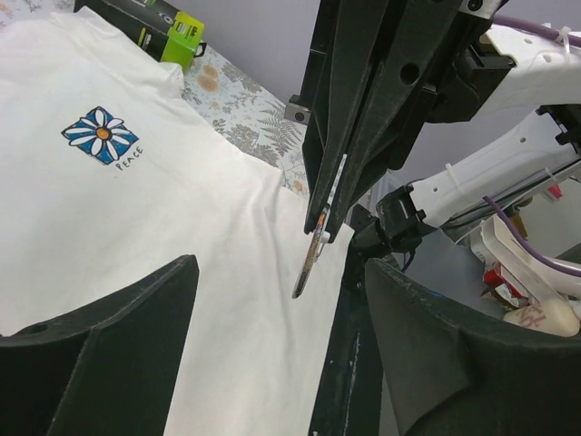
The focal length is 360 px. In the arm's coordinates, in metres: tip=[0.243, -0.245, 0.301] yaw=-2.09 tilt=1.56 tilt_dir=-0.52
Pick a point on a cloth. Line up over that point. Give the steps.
Cloth: pixel (110, 161)
Going straight down, the gripper lands at: (128, 397)
Error right in the image ~ -0.098 m
Error up in the image ~ 0.263 m
Image right, in the arm's axes = (cos(yaw), sin(yaw)) = (cos(-2.09), sin(-2.09)) = (-0.496, -0.868)
Image up, in the arm's axes = (-sin(yaw), cos(yaw)) = (0.868, -0.496)
Move = error right * image right + error up * image up = -0.098 * (-0.496, -0.868) + 0.263 * (0.868, -0.496) = (0.277, -0.045) m
New position = tip + move = (0.243, -0.245) + (0.277, -0.045) = (0.520, -0.290) m
Distance to move = sqrt(0.277**2 + (-0.045)**2) = 0.281 m
Lined up before the move (within 0.02 m)? 0.281 >= 0.02, so no
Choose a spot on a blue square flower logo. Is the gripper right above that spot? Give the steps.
Blue square flower logo: pixel (100, 133)
Going straight down, the gripper lands at: (128, 397)
Error right in the image ~ -0.122 m
Error up in the image ~ 0.299 m
Image right, in the arm's axes = (cos(yaw), sin(yaw)) = (cos(-2.09), sin(-2.09)) = (-0.496, -0.868)
Image up, in the arm's axes = (-sin(yaw), cos(yaw)) = (0.868, -0.496)
Move = error right * image right + error up * image up = -0.122 * (-0.496, -0.868) + 0.299 * (0.868, -0.496) = (0.320, -0.042) m
New position = tip + move = (0.243, -0.245) + (0.320, -0.042) = (0.563, -0.287) m
Distance to move = sqrt(0.320**2 + (-0.042)**2) = 0.323 m
Lined up (within 0.02 m)? 0.323 >= 0.02, so no
